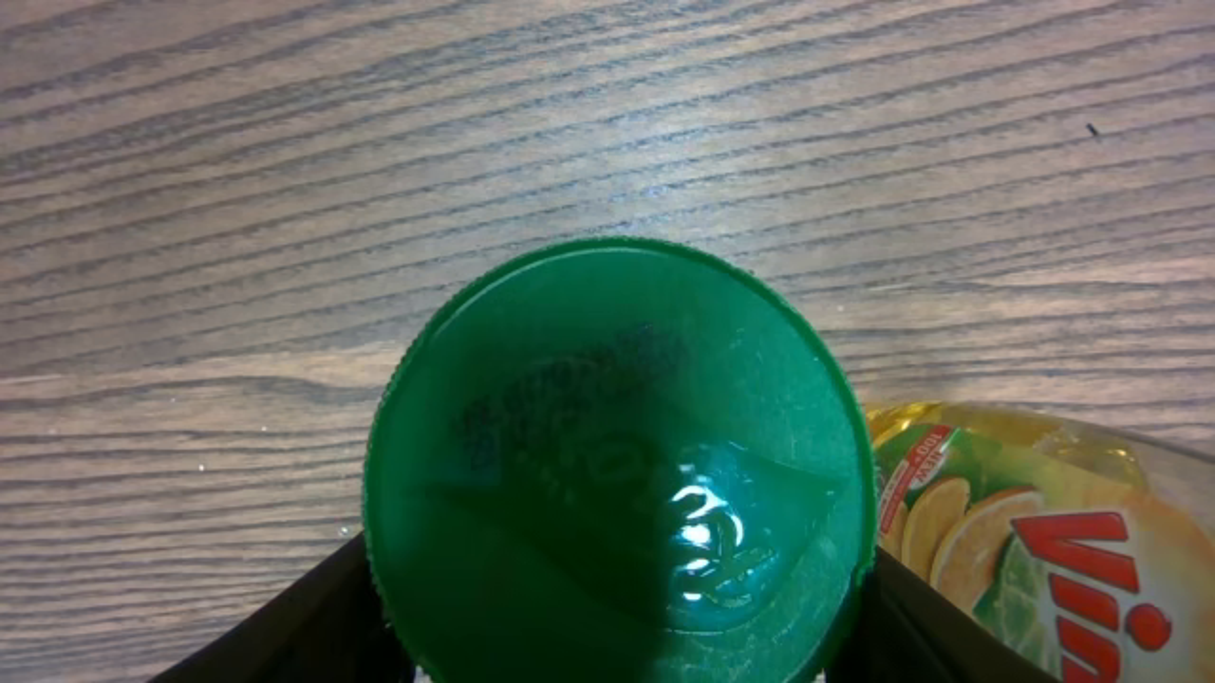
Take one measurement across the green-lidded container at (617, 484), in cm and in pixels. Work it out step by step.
Actual size ~ 6.8 cm
Edges: (366, 461), (870, 458)
Size in the image = sqrt((870 - 366)**2 + (461 - 458)**2) = 504 px
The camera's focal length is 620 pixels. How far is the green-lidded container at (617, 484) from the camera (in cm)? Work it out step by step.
Distance from the camera = focal length * actual size / size in the image = 620 * 6.8 / 504 = 8.4 cm
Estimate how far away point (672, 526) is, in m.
0.083
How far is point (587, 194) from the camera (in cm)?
17.4
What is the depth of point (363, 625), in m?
0.079
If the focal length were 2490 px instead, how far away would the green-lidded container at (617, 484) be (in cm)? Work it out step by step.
Distance from the camera = focal length * actual size / size in the image = 2490 * 6.8 / 504 = 33.6 cm
